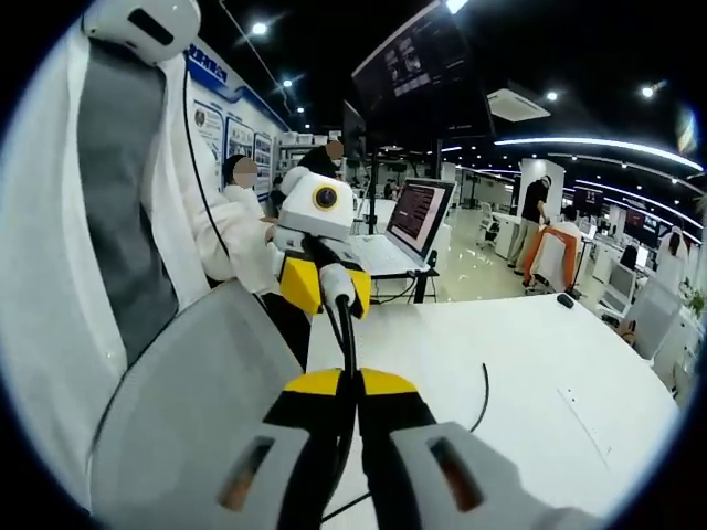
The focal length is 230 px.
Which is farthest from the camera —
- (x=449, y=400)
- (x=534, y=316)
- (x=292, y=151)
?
(x=292, y=151)

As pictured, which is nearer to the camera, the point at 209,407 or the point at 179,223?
the point at 209,407

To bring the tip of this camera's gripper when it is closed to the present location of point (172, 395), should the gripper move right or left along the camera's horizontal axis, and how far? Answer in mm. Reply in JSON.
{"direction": "left", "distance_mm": 193}

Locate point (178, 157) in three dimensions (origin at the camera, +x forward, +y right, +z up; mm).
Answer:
(236, -247, 155)

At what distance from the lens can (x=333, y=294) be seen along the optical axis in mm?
139

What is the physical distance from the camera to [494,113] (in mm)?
2436

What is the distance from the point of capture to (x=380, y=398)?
3.30 inches

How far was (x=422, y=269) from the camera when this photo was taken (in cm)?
60.0

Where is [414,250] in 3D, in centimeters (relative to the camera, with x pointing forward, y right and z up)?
(66.1, 18.1, 4.8)

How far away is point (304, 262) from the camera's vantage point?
0.164 m

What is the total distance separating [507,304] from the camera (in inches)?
28.49

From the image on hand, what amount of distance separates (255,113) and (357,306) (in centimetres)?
382.3

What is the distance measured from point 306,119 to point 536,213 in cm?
472.9

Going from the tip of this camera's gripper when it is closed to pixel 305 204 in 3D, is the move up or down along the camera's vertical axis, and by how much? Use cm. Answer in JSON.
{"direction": "up", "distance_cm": 12.5}

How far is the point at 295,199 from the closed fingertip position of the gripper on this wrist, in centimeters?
17.7

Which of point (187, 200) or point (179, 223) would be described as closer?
point (179, 223)

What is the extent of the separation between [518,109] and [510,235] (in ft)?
7.215

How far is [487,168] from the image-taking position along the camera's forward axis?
4817 mm

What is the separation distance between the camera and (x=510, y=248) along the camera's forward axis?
3.448 metres

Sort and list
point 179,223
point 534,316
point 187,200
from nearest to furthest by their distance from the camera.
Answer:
point 179,223
point 187,200
point 534,316

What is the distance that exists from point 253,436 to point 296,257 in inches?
5.19

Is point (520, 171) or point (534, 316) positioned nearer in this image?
point (534, 316)

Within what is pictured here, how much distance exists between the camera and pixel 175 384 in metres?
0.172

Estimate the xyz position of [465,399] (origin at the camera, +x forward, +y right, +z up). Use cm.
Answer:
(37.0, 22.5, -26.3)

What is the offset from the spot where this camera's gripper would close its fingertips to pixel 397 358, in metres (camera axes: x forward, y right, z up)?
(0.370, 0.097, -0.146)

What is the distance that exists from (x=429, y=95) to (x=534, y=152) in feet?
20.373

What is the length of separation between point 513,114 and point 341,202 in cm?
377.3
